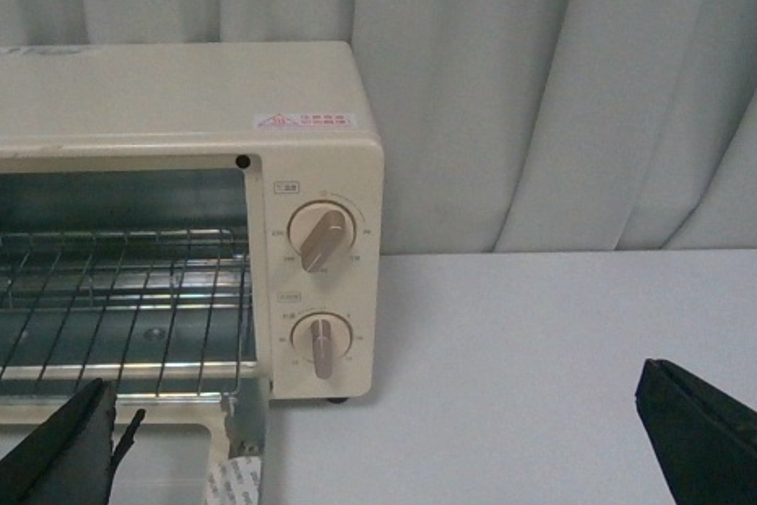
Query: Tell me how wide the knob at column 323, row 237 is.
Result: Width-wise, the knob at column 323, row 237 comes in at 3.4 centimeters.
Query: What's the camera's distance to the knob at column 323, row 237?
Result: The z-distance from the camera to the knob at column 323, row 237 is 33.6 centimeters.
